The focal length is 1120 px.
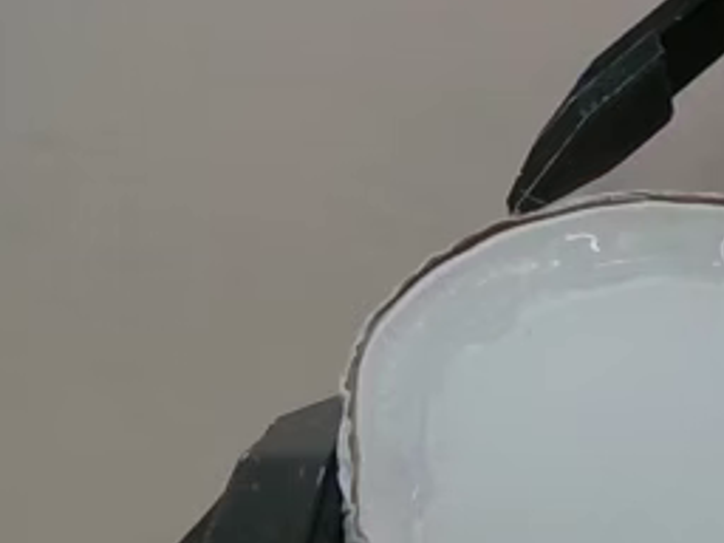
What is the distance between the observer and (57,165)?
37.5cm

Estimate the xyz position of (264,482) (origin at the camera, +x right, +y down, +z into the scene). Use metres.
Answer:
(-0.007, 0.015, 0.082)

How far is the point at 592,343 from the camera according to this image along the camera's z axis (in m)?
0.087

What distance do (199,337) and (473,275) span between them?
9.16 inches

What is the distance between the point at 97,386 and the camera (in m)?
0.307

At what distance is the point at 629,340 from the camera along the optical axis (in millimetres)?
87

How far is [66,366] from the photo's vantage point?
312 millimetres

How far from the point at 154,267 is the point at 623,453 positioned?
27.4 cm

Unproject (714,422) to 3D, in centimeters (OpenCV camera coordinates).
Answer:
(2.6, 1.1, 8.0)

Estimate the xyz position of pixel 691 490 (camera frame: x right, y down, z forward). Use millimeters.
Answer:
(23, 15, 75)

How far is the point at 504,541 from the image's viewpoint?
0.071 meters

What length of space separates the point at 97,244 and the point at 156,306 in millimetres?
33

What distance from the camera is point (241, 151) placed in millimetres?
384

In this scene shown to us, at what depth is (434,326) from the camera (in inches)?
3.52

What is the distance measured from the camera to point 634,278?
92 mm
